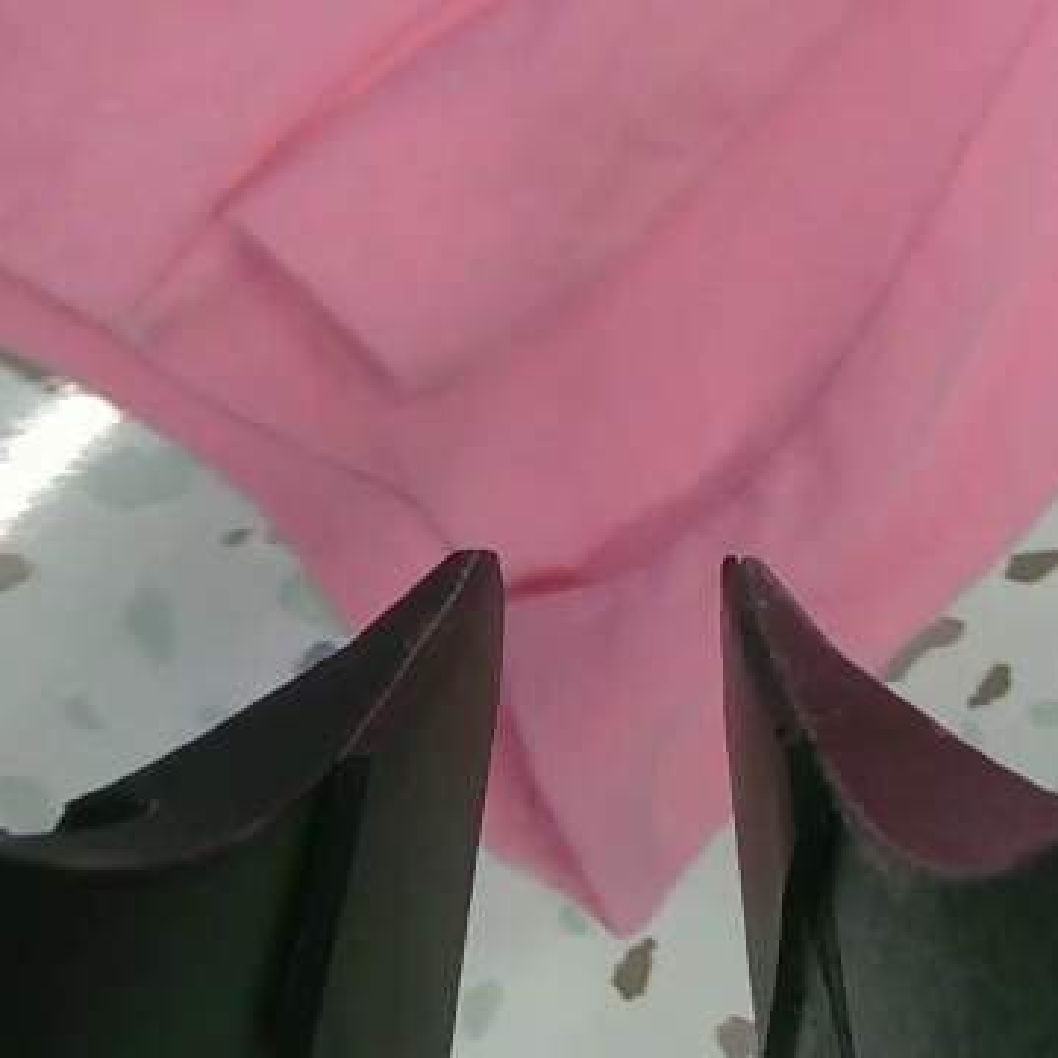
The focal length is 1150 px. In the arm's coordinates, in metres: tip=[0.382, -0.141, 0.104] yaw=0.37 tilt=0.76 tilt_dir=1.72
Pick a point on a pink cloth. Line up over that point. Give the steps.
Pink cloth: at (609, 127)
Going straight down, the gripper lands at: (534, 457)
Offset right in the picture ≈ 0.016 m
Offset up in the picture ≈ 0.068 m
Picture right, in the arm's axes = (cos(yaw), sin(yaw)) = (cos(0.37), sin(0.37)) = (0.932, 0.362)
Picture up, in the arm's axes = (-sin(yaw), cos(yaw)) = (-0.362, 0.932)
Move = offset right × picture right + offset up × picture up = 0.016 × (0.932, 0.362) + 0.068 × (-0.362, 0.932) = (-0.010, 0.069) m
Goal = tip + move = (0.382, -0.141) + (-0.010, 0.069) = (0.372, -0.072) m
Length of the move = √((-0.010)² + 0.069²) = 0.070 m
Lined up already (within 0.02 m)? 0.070 ≥ 0.02, so no
